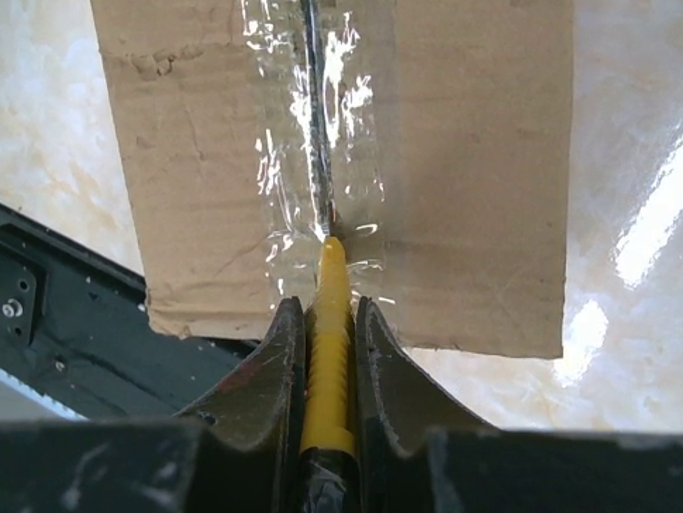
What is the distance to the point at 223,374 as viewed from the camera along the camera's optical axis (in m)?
0.37

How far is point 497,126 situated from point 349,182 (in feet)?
0.17

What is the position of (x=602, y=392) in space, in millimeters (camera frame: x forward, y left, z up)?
(294, -140, -73)

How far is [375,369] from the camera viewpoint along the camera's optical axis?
9.7cm

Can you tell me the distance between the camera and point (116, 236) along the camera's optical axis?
1.195 feet

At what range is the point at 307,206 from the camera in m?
0.20

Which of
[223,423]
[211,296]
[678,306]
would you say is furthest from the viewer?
[678,306]

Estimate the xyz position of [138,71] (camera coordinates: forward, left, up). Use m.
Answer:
(0.204, 0.076, 0.069)

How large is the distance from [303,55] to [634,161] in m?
0.17

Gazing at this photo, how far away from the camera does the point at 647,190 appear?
255 millimetres

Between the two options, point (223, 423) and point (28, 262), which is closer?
point (223, 423)

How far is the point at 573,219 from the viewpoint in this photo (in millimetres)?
270

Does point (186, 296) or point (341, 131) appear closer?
point (341, 131)

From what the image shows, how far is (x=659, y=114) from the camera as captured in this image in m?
0.24

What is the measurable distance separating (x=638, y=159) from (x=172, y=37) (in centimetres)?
21.0

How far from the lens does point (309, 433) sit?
9.5 centimetres

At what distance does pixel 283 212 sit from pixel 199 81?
0.185 feet

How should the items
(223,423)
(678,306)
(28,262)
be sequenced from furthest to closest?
(28,262)
(678,306)
(223,423)

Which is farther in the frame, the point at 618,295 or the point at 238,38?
the point at 618,295

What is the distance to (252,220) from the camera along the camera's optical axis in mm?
211

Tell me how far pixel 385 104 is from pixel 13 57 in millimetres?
286

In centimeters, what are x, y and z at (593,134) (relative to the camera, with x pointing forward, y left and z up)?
(25.4, -11.9, 5.7)

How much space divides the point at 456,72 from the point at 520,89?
2.0 centimetres
